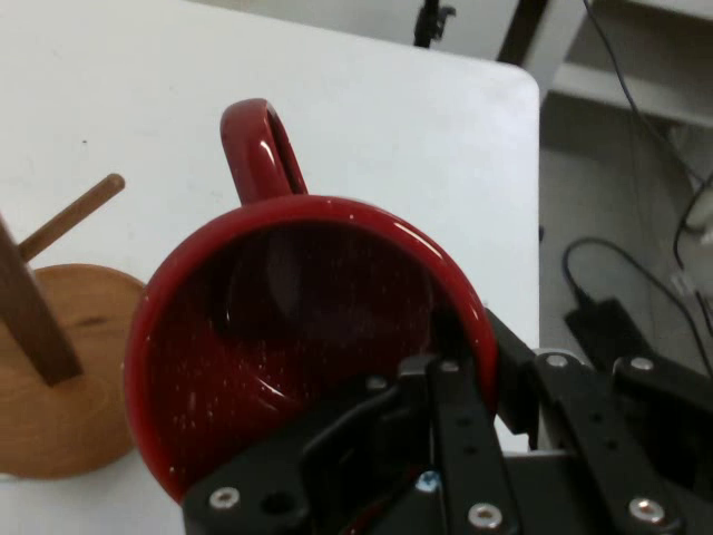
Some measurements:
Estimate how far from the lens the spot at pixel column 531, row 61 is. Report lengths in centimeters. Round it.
113 cm

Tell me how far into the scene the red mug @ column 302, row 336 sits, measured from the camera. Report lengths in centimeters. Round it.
23 cm

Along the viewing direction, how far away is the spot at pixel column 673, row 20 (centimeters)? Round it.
132 cm

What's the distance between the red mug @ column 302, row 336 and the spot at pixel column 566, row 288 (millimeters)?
966 mm

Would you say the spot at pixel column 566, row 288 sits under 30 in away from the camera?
no

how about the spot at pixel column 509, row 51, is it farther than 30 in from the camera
yes

